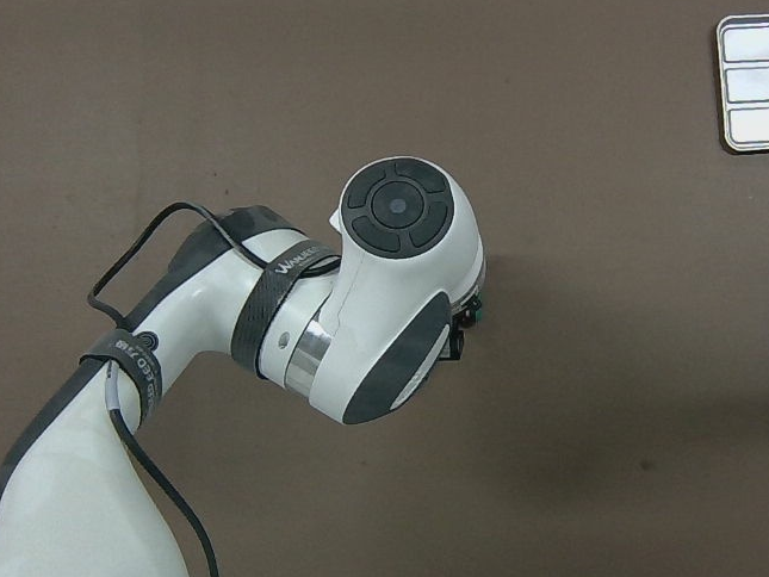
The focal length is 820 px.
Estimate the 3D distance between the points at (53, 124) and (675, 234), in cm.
66.6
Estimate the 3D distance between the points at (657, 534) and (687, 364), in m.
0.177
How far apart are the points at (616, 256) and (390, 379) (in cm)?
39.6
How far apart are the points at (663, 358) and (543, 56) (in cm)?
34.5
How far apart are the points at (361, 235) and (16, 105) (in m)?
0.600
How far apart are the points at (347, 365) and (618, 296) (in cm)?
40.6
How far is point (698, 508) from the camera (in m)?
0.837
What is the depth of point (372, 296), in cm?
50.2
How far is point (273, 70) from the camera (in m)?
0.877
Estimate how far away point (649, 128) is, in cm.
87.3
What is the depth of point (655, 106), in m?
0.874
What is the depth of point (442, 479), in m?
0.839
